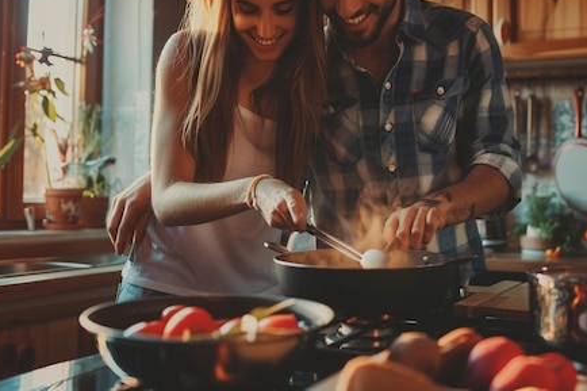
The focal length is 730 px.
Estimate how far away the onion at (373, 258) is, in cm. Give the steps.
Endpoints: (360, 258), (388, 258)
Actual size ≈ 3.4 cm
Size in the image = 388 - 360 = 28 px
Distance = focal length × actual size / size in the image = 730 × 3.4 / 28 = 88.6 cm
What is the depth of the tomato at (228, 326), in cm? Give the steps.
Endpoints: (219, 334), (240, 317)
Actual size ≈ 2.2 cm
Size in the image = √((240 - 219)² + (334 - 317)²) = 27 px
Distance = focal length × actual size / size in the image = 730 × 2.2 / 27 = 59.5 cm
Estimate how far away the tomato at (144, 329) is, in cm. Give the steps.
Endpoints: (124, 330), (163, 330)
Actual size ≈ 3.2 cm
Size in the image = 163 - 124 = 39 px
Distance = focal length × actual size / size in the image = 730 × 3.2 / 39 = 59.9 cm
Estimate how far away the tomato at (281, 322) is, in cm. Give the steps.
Endpoints: (258, 322), (298, 322)
Actual size ≈ 3.3 cm
Size in the image = 298 - 258 = 40 px
Distance = focal length × actual size / size in the image = 730 × 3.3 / 40 = 60.2 cm
